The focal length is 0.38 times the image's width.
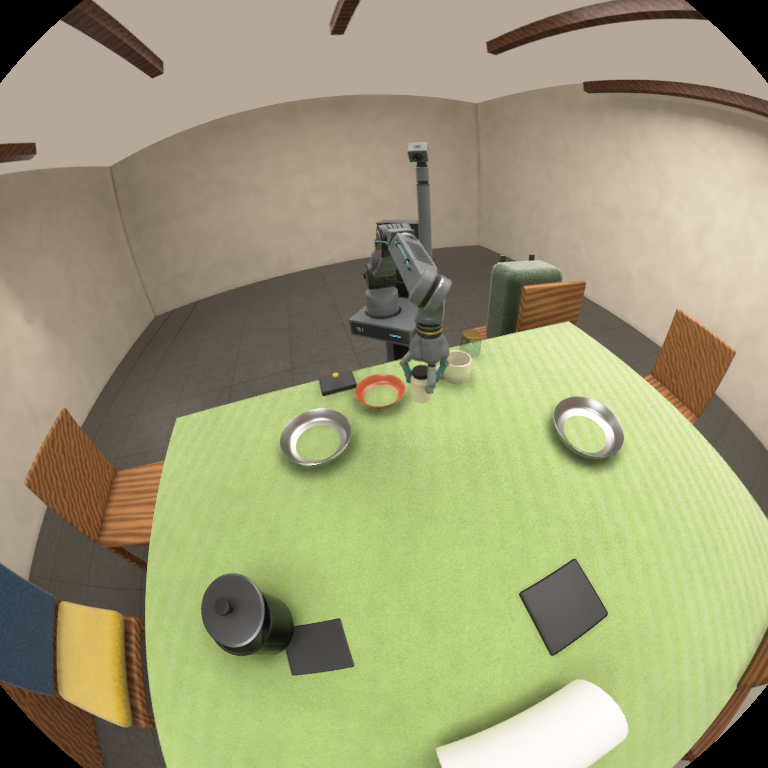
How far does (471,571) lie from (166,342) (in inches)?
178.51

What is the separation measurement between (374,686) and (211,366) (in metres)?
3.11

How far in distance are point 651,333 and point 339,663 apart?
4166 mm

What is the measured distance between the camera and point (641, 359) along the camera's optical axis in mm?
2275

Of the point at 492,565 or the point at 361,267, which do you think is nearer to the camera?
the point at 492,565

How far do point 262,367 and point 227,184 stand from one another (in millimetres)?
3642

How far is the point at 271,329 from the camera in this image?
127.59 inches

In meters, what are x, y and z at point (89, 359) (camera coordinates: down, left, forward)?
(-0.323, 3.885, 2.476)

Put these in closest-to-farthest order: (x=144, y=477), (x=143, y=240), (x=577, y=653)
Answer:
(x=577, y=653), (x=144, y=477), (x=143, y=240)

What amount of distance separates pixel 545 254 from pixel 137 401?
6005 mm

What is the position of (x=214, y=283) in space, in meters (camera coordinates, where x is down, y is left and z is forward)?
(-1.860, 3.137, 4.602)

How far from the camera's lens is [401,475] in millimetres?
757

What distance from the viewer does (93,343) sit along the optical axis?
2585 millimetres

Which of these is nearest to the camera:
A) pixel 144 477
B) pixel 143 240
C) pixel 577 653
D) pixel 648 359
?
pixel 577 653

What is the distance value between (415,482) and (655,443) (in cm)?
85.6

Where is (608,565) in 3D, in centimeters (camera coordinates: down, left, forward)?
(43.6, -53.9, 46.3)

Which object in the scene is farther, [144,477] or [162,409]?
[162,409]

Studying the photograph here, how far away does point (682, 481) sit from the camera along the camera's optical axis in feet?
1.83

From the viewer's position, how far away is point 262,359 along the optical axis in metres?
2.75

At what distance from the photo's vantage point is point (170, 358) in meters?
3.03

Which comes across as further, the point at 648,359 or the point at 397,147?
the point at 397,147

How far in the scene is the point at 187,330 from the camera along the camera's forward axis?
361.8 cm

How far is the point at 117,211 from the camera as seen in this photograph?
298.1cm
